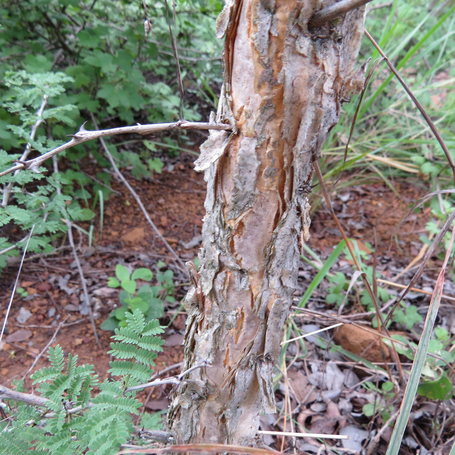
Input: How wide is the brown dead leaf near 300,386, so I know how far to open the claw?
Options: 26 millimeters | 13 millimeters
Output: 26 millimeters
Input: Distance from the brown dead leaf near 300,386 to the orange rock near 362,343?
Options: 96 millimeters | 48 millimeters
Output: 96 millimeters
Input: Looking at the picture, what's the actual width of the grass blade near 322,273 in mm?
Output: 9 millimeters.
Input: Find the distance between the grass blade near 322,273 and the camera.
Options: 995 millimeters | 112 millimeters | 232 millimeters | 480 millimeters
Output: 480 millimeters
